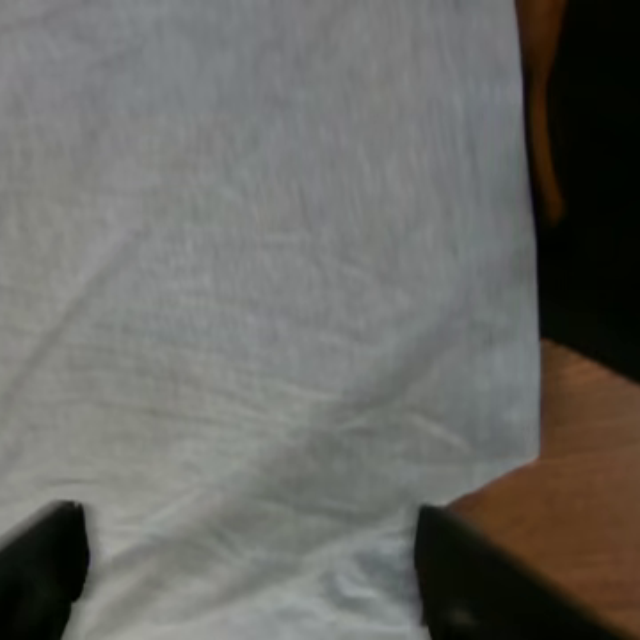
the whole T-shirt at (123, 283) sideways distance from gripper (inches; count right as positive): -2.0
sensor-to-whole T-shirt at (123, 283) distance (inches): 8.9
